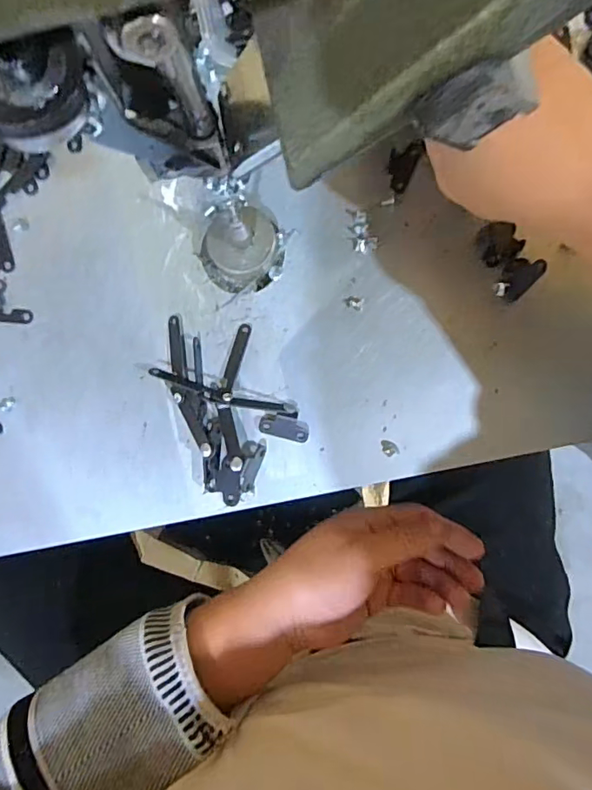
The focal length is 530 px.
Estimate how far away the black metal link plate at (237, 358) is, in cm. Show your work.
Opposite edges: (245, 323), (224, 393)
Real size: about 4.3 cm
Size in pixels = sqrt((245 - 224)^2 + (393 - 323)^2) = 73 px
Depth = focal length * real size / size in pixels = 530 * 4.3 / 73 = 31.2 cm
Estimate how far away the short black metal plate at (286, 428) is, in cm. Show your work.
Opposite edges: (259, 420), (309, 433)
Real size: about 3.0 cm
Size in pixels = sqrt((309 - 259)^2 + (433 - 420)^2) = 52 px
Depth = focal length * real size / size in pixels = 530 * 3.0 / 52 = 30.6 cm
